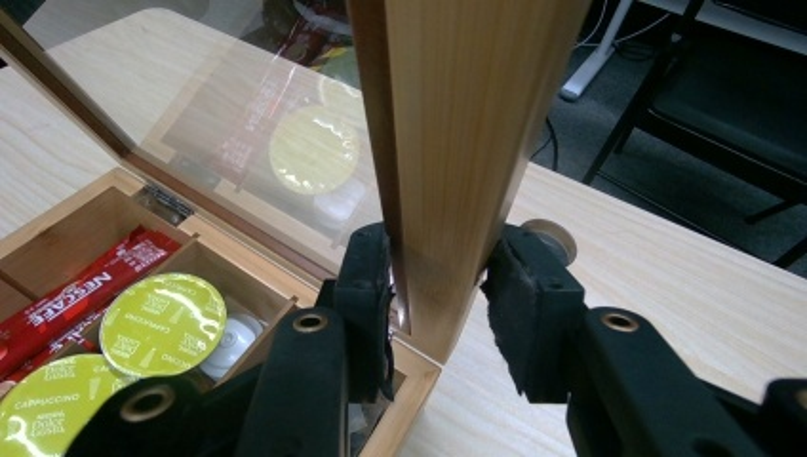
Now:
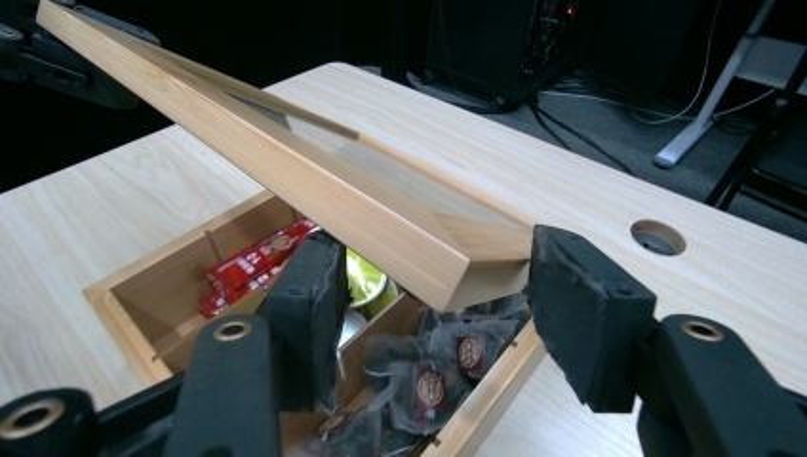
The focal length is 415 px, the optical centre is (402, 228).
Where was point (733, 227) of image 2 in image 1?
[627, 219]
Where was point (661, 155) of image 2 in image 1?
[566, 87]
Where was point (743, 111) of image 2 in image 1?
[641, 36]
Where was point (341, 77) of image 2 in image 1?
[160, 31]
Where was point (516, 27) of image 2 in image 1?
out of view
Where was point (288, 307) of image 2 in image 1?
on the gripper
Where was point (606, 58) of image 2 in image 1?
out of view
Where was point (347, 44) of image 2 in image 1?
out of view
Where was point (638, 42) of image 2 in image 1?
out of view
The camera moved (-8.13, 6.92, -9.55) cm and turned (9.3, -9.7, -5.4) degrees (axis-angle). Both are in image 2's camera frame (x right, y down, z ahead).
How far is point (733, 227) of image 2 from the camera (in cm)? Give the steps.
Same point in image 1: (627, 219)
Lens distortion: small
With the camera's turn undone = (627, 219) rotated by (-9.3, 9.7, 5.4) degrees = (729, 318)
Parallax in y = 318 - 227 = 91 px
Pixels from centre = 318 - 228 = 90 px
Depth = (focal length · move down - pixels from centre · move ahead) / parallax = (415 · 6.92 - 90 · (-9.55)) / 91 = (2871.8 - (-859.5)) / 91 = 3731.3 / 91 = 41.0 cm
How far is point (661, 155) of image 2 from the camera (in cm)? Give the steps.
Same point in image 1: (566, 87)
Lens distortion: small
With the camera's turn undone = (566, 87) rotated by (-9.3, 9.7, 5.4) degrees = (656, 170)
Parallax in y = 170 - 155 = 15 px
Pixels from centre = 170 - 228 = -58 px
Depth = (focal length · move down - pixels from centre · move ahead) / parallax = (415 · 6.92 - (-58) · (-9.55)) / 15 = (2871.8 - 553.9) / 15 = 2317.9 / 15 = 154.5 cm
